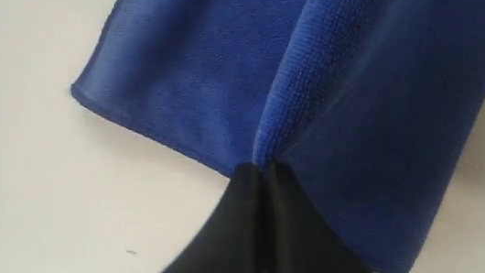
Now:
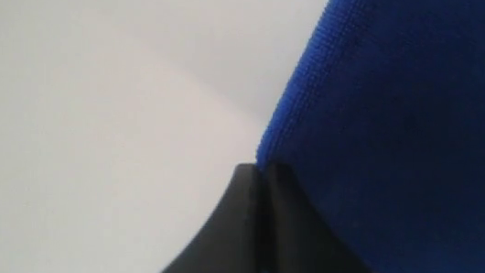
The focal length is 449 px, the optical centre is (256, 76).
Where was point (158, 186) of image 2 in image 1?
[4, 120]
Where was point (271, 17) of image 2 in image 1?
out of view
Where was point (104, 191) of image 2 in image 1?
out of view
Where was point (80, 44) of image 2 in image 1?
out of view
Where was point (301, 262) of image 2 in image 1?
on the gripper
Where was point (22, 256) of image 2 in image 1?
out of view
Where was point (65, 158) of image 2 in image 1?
out of view
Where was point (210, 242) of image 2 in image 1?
on the gripper
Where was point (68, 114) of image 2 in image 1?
out of view
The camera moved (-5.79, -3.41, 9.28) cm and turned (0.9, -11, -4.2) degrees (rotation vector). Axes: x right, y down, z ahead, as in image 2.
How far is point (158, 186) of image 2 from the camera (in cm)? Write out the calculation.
Same point in image 1: (4, 120)
Lens distortion: small
Without the rotation = (4, 120) rotated by (-0.9, 11, 4.2) degrees = (105, 109)
Parallax in y = 109 - 186 = -77 px
Pixels from centre = 109 - 76 = 33 px
Depth = (focal length * move down - pixels from centre * move ahead) / parallax = (449 * (-3.41) - 33 * 9.28) / (-77) = (-1531.09 - 306.24) / (-77) = -1837.33 / (-77) = 23.9 cm
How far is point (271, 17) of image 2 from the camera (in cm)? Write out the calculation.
Same point in image 1: out of view, so can't triangulate
Estimated depth ~ 23.2 cm
